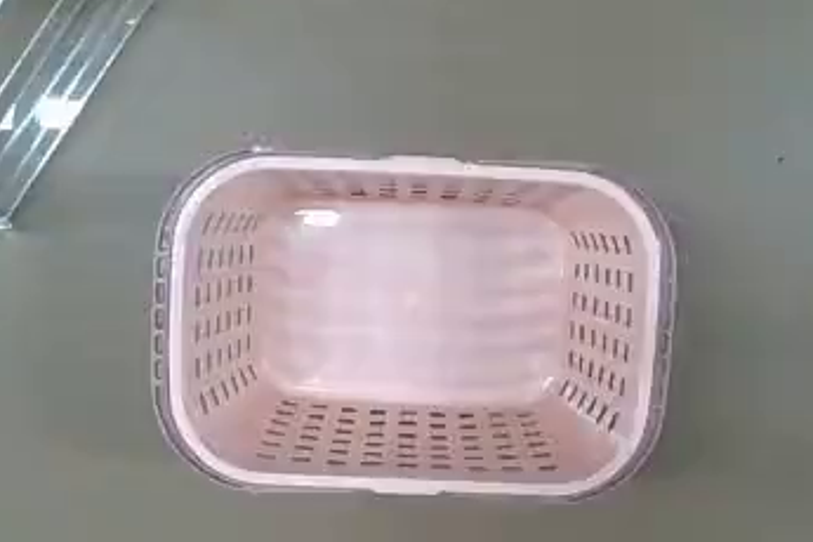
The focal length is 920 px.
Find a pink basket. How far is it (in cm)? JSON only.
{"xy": [387, 326], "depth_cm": 70.1}
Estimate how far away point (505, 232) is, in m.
0.693
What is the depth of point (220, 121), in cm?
68.4
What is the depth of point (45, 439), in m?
0.711
